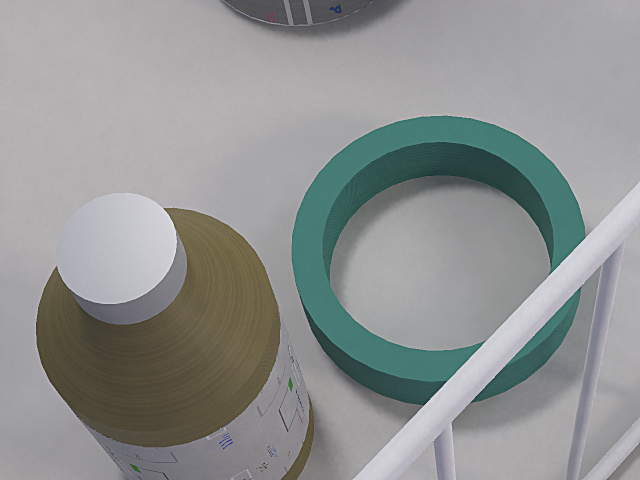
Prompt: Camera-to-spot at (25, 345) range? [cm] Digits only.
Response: 49.0

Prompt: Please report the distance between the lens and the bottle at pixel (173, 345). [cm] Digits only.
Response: 35.6

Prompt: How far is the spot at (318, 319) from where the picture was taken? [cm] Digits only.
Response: 45.6

